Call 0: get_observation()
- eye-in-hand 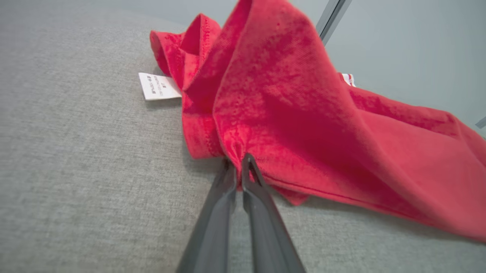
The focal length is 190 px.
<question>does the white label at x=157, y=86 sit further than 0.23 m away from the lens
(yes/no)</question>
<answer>No</answer>
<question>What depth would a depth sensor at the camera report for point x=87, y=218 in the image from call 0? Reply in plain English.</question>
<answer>The depth at point x=87, y=218 in the image from call 0 is 0.087 m.</answer>
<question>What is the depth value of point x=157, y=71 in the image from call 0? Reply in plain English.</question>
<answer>From the lens, point x=157, y=71 in the image from call 0 is about 0.174 m away.</answer>
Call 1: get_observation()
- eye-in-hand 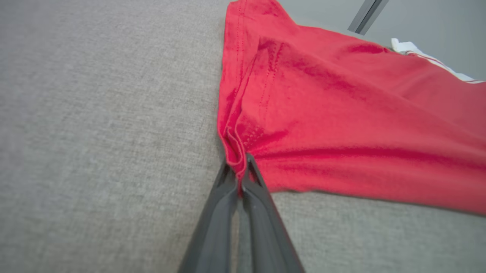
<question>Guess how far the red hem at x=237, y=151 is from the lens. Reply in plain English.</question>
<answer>Seen from the camera, the red hem at x=237, y=151 lies at a depth of 0.102 m.</answer>
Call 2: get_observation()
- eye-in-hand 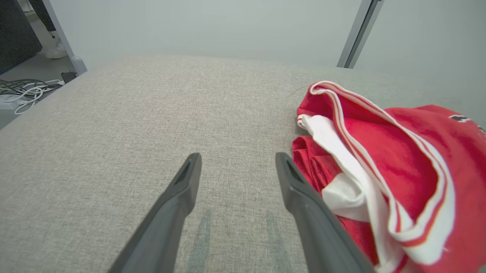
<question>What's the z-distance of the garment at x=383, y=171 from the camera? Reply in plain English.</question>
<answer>The camera is separated from the garment at x=383, y=171 by 0.131 m.</answer>
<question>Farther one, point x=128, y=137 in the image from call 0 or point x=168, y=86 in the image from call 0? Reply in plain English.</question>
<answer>For point x=128, y=137 in the image from call 0 versus point x=168, y=86 in the image from call 0, the deeper object is point x=168, y=86 in the image from call 0.</answer>
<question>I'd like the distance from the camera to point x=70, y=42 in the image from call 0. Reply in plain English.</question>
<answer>The z-distance from the camera to point x=70, y=42 in the image from call 0 is 0.174 m.</answer>
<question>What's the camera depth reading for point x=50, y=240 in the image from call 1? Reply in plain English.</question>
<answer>The distance between the lens and point x=50, y=240 in the image from call 1 is 0.070 m.</answer>
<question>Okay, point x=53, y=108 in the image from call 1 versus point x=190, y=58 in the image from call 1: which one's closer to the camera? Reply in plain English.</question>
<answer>In the comparison between point x=53, y=108 in the image from call 1 and point x=190, y=58 in the image from call 1, the closer to the camera is point x=53, y=108 in the image from call 1.</answer>
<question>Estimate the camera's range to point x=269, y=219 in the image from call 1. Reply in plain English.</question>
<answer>Point x=269, y=219 in the image from call 1 lies at roughly 0.064 m from the camera.</answer>
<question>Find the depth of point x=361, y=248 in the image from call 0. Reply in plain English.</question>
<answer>Measured from the camera, point x=361, y=248 in the image from call 0 is 0.116 m away.</answer>
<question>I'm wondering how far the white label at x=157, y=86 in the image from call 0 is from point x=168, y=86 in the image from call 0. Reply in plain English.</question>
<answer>Between point x=168, y=86 in the image from call 0 and the white label at x=157, y=86 in the image from call 0, the distance is 0.008 m.</answer>
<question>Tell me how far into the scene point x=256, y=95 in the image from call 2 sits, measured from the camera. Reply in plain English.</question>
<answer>Along the camera's viewing axis, point x=256, y=95 in the image from call 2 is 0.258 m out.</answer>
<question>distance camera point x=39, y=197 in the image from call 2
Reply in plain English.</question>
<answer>From where the picture was taken, point x=39, y=197 in the image from call 2 is about 0.143 m away.</answer>
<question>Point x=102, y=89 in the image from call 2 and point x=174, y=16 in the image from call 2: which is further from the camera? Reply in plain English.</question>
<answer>Looking at point x=102, y=89 in the image from call 2 and point x=174, y=16 in the image from call 2, the one further back is point x=174, y=16 in the image from call 2.</answer>
